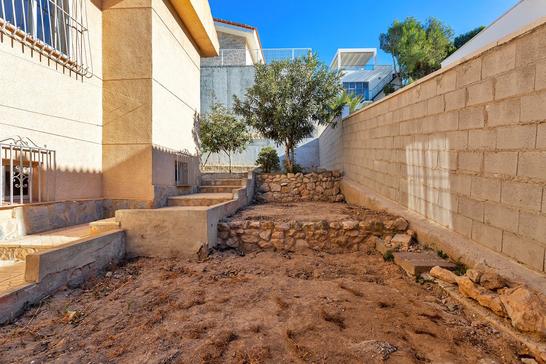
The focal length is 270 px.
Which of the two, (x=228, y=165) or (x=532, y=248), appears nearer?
(x=532, y=248)

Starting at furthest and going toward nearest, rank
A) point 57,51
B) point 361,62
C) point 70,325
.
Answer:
point 361,62
point 57,51
point 70,325

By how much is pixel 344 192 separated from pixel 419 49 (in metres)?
19.3

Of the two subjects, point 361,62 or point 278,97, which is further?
point 361,62

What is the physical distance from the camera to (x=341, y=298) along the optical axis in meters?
2.67

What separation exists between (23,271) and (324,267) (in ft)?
11.5

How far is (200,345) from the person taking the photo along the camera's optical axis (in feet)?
6.48

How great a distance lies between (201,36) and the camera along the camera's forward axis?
24.1ft

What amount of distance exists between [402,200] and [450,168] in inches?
53.9

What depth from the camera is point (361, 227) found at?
14.4 feet

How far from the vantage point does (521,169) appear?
7.88 feet

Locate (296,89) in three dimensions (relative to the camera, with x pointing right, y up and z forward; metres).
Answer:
(0.73, 2.90, 8.39)

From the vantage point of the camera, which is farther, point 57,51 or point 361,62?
point 361,62

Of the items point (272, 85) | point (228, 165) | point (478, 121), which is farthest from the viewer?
point (228, 165)

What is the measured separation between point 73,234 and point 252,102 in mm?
6279

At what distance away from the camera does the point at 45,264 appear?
103 inches

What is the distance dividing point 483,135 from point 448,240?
1.25m

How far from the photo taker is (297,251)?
447cm

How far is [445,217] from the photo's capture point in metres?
3.46

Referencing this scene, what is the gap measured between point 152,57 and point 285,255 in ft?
14.9

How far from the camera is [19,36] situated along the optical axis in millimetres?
3648

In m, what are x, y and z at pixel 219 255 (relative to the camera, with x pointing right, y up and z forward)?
(-0.81, -1.12, 4.06)

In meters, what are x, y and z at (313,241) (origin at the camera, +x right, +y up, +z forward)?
(0.69, -1.00, 4.52)
